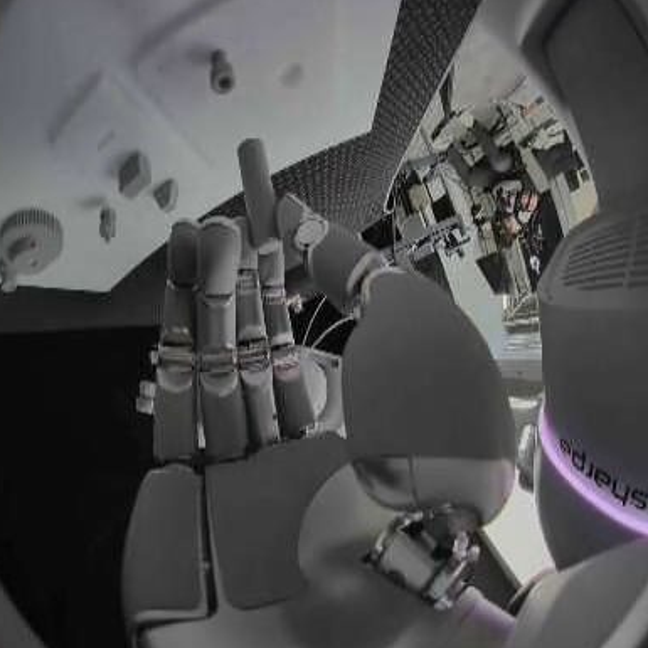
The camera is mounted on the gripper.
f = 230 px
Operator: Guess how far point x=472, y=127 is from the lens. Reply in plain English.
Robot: The camera is 1678 millimeters from point x=472, y=127.
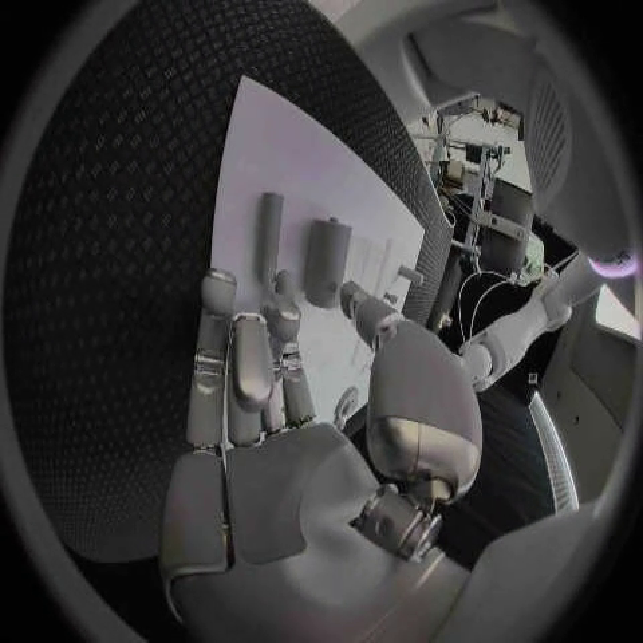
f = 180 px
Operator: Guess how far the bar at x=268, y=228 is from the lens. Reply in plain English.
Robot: The camera is 118 millimeters from the bar at x=268, y=228.
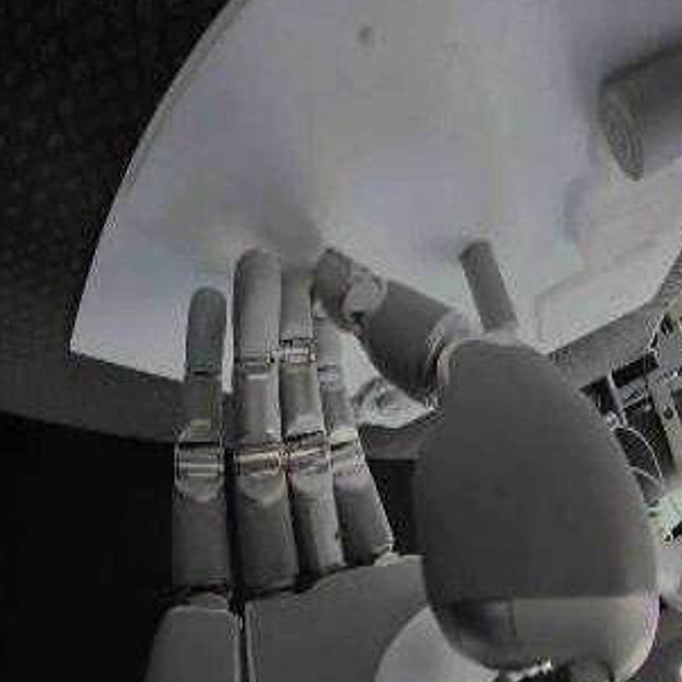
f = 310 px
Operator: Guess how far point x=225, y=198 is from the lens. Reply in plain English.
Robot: The camera is 103 millimeters from point x=225, y=198.
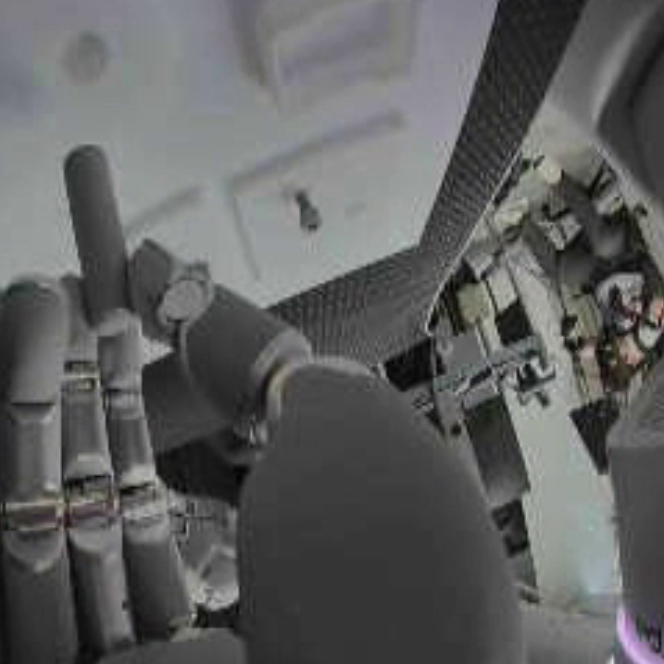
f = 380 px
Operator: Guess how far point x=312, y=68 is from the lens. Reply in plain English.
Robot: The camera is 164 millimeters from point x=312, y=68.
